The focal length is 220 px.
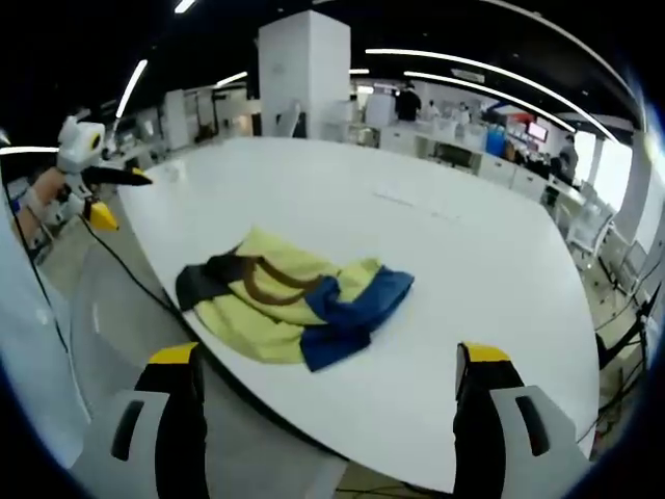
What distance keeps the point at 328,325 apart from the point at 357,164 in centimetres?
77.3

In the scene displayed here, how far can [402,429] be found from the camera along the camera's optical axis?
0.564 ft

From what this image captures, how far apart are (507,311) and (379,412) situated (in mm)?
284

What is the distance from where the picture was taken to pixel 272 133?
3.04m

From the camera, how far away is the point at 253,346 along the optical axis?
25.0 cm

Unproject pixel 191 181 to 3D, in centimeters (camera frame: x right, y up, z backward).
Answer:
(-59.2, 30.3, -79.4)

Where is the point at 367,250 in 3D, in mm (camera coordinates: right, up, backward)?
(75, 2, -421)

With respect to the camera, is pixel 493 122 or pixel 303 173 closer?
pixel 303 173

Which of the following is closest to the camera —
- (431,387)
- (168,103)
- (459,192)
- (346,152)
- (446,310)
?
(431,387)

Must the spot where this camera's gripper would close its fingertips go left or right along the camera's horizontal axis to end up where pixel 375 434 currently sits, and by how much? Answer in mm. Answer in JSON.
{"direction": "right", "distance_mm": 39}

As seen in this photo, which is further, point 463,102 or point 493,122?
point 463,102

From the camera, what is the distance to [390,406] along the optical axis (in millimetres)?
196

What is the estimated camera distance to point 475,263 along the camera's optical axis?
1.267 ft

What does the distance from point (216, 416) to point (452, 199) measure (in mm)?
796

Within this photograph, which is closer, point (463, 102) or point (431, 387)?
point (431, 387)

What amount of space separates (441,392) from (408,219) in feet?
1.33

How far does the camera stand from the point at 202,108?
15.672 ft

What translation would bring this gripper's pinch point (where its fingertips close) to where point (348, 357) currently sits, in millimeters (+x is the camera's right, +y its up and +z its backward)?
(14, -76, -123)

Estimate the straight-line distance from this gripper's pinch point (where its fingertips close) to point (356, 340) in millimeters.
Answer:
146

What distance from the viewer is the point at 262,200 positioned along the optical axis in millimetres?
597

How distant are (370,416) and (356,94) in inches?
268.06

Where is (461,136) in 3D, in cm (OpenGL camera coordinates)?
(145.0, 124.3, -184.5)

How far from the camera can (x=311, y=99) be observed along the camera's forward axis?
238.5 centimetres

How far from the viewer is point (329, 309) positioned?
26.4 centimetres

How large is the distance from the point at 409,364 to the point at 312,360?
12.2 cm

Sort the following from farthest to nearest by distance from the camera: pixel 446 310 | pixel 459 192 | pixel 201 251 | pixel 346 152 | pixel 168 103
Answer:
pixel 168 103, pixel 346 152, pixel 459 192, pixel 201 251, pixel 446 310

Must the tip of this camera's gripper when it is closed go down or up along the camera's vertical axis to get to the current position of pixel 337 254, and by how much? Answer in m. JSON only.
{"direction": "up", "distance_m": 0.050}
